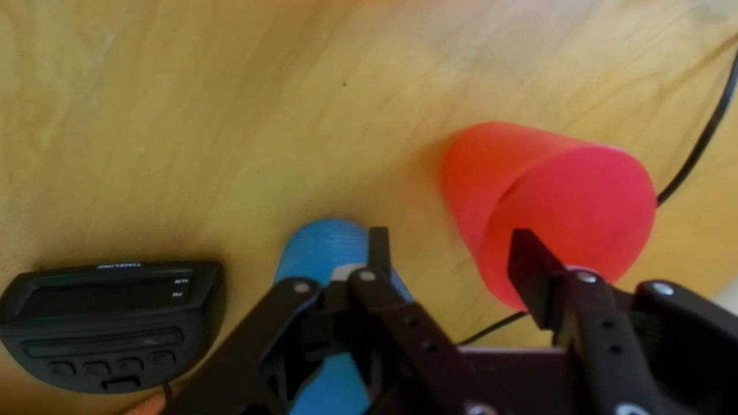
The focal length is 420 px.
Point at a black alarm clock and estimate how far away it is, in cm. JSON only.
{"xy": [111, 326], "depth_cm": 20.5}
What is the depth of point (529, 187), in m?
0.163
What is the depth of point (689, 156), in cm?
26.5
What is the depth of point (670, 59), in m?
0.236
